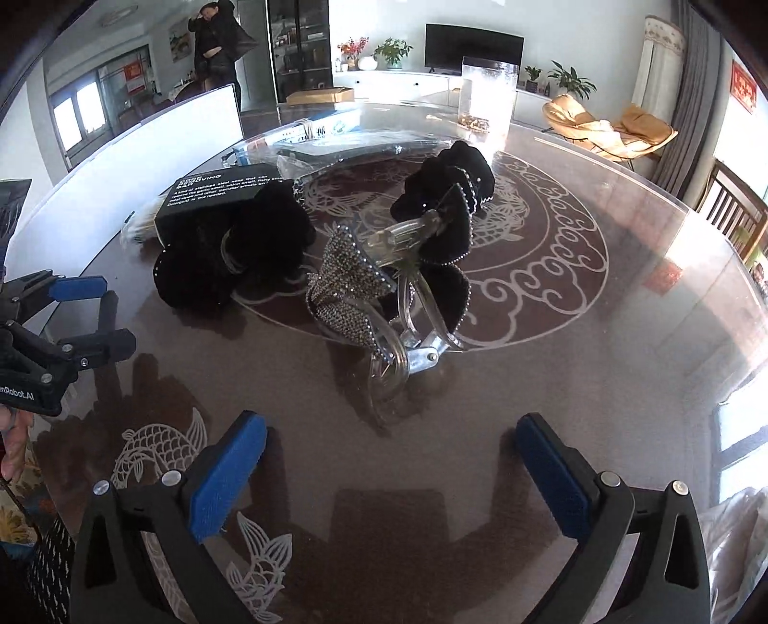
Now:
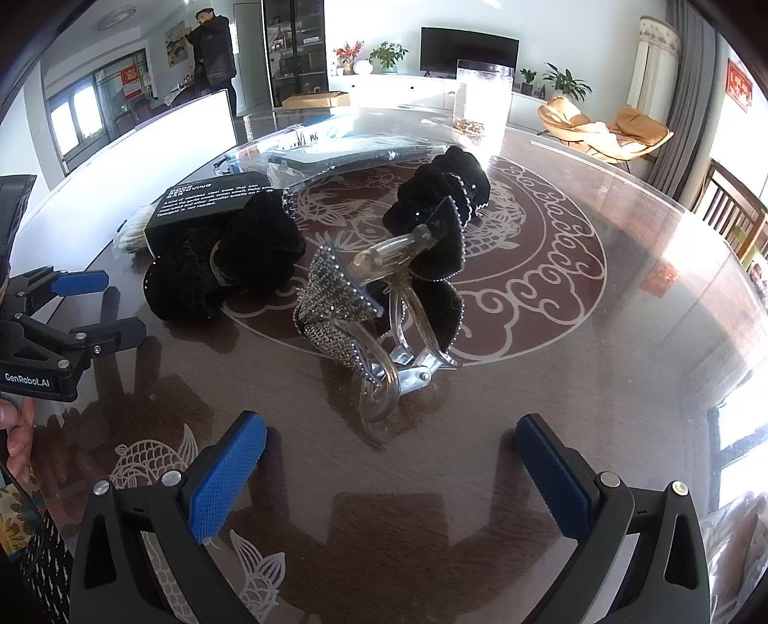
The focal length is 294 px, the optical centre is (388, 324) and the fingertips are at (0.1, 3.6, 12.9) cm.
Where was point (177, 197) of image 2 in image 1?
[187, 187]
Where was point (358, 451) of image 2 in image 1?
[362, 442]
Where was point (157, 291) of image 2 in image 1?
[167, 278]
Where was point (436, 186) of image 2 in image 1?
[442, 178]
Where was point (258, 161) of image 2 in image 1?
[266, 153]
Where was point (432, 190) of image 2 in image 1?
[437, 183]
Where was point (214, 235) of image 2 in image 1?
[225, 224]
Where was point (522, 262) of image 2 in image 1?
[526, 254]
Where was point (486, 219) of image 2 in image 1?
[490, 212]
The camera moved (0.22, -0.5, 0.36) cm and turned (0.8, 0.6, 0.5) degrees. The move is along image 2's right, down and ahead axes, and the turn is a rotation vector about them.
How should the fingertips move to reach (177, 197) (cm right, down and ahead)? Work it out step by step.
Match in image 1: (187, 187)
Lens distortion: too large to triangulate
Estimated depth ≈ 16.3 cm
Right of the camera ≈ -15.9 cm
Down from the camera ≈ -9.5 cm
From the fingertips = (right, down, depth) - fingertips = (-15.9, -9.5, 16.3) - (0.1, 3.6, 12.9) = (-16.0, -13.1, 3.4) cm
Is that point where the fingertips would close? no
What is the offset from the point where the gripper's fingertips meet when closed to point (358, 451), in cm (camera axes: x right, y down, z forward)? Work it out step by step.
Match in image 1: (362, 442)
Lens distortion: too large to triangulate
Estimated depth ≈ 11.3 cm
Right of the camera ≈ -1.2 cm
Down from the camera ≈ 5.3 cm
From the fingertips = (right, down, depth) - fingertips = (-1.2, 5.3, 11.3) - (0.1, 3.6, 12.9) = (-1.3, 1.7, -1.6) cm
Is that point where the fingertips would close? maybe
